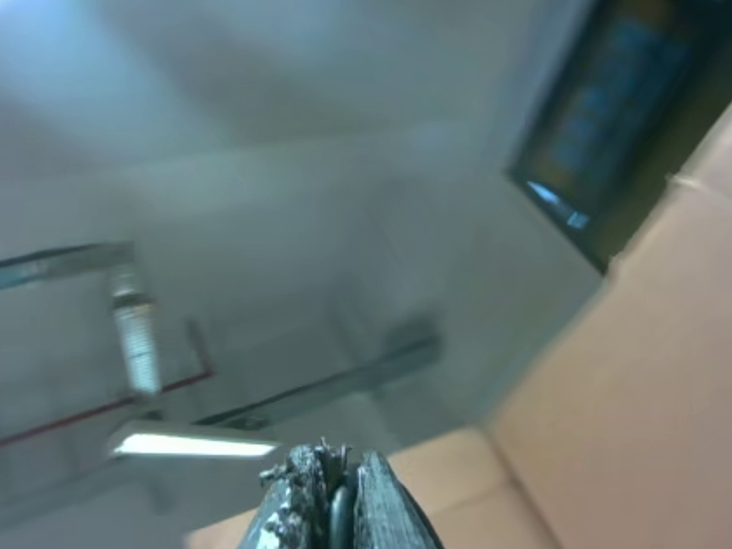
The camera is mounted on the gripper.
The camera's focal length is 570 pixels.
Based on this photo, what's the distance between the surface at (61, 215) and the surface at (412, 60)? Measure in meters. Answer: 1.522 m.
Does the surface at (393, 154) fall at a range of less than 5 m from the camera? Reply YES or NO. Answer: YES.
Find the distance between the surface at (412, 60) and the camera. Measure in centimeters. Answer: 220.8 cm.
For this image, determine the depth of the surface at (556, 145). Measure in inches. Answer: 110.5 in.
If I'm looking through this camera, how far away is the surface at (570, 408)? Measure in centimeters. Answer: 95.3 cm.
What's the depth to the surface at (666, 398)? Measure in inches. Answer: 30.8 in.
